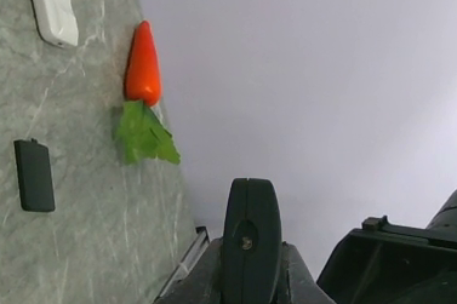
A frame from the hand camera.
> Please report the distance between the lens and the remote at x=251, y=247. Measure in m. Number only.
0.106
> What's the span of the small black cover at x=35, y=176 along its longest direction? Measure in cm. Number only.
5.9
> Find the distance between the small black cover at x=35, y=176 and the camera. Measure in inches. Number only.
15.1
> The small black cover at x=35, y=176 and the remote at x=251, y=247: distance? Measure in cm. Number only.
33.7
